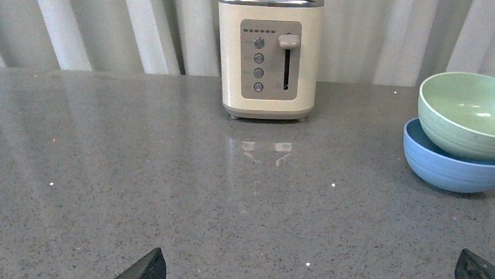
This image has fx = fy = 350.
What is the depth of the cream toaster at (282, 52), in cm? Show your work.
Real size ≈ 14.3 cm
Edge pixels: (221, 50), (319, 54)
Size in pixels = sqrt((319 - 221)^2 + (54 - 50)^2) = 98 px
Depth = focal length * real size / size in pixels = 350 * 14.3 / 98 = 51.1 cm
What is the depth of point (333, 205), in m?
0.382
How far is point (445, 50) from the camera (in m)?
0.750
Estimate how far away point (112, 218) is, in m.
0.349
